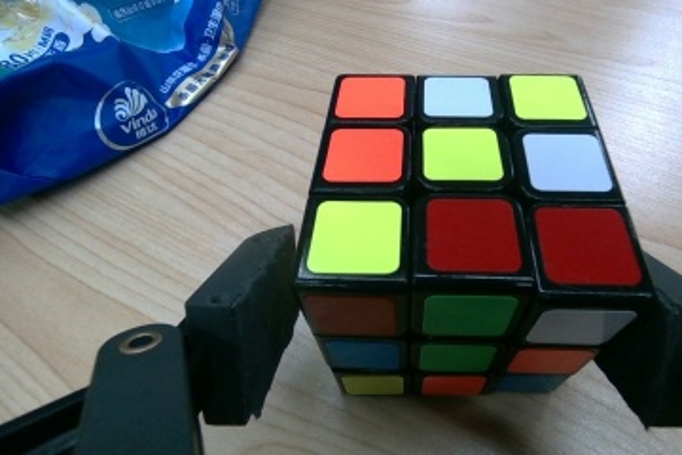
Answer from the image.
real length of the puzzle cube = 0.073 meters
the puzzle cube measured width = 0.049 meters
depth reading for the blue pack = 0.150 meters
